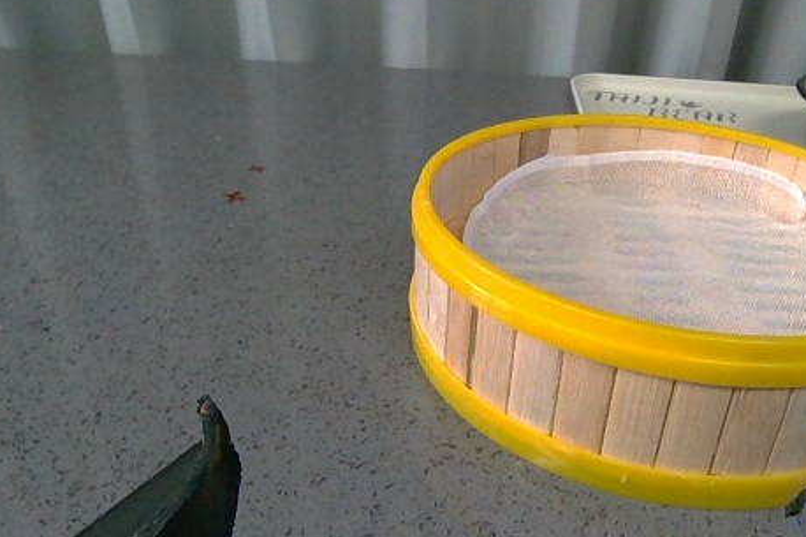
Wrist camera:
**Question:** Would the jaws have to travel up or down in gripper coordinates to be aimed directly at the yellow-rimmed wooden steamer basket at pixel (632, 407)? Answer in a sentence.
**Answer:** In the end effector's frame, the vertical direction toward the yellow-rimmed wooden steamer basket at pixel (632, 407) is down.

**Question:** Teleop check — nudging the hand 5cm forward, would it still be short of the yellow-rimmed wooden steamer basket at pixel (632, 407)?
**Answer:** Yes

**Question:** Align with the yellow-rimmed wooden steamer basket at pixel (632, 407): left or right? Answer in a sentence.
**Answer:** To grasp the yellow-rimmed wooden steamer basket at pixel (632, 407), the jaws have to slide right.

